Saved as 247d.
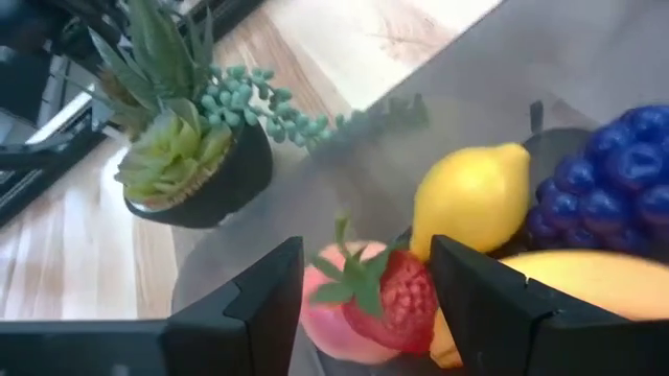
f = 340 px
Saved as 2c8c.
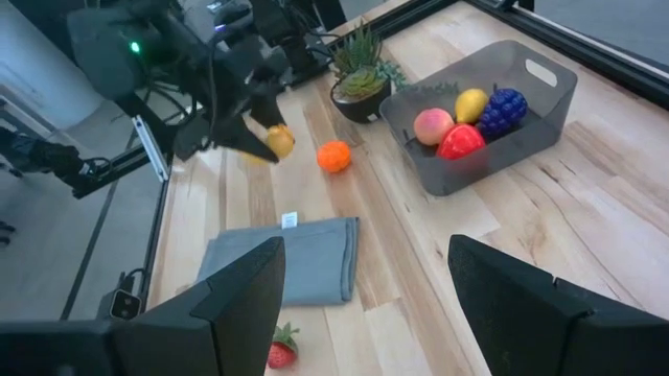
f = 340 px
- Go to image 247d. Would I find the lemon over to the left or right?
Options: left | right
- right
